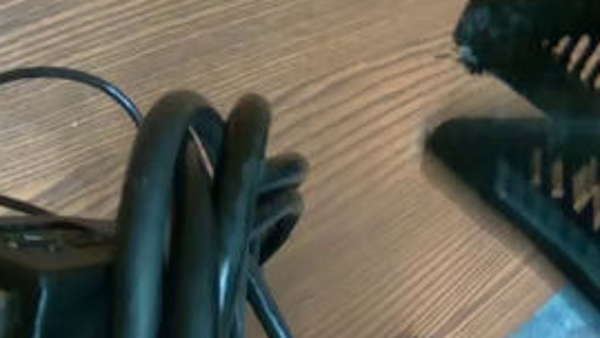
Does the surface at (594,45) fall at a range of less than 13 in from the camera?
yes
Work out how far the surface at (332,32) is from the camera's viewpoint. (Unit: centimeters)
Maybe 49.7 cm.
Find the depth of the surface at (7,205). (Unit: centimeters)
Looks like 32.0 cm.
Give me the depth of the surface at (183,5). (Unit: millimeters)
Approximately 407 mm.
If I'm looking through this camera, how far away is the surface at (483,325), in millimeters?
Maybe 616 mm.
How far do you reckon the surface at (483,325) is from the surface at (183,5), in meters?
Best guess: 0.371 m.
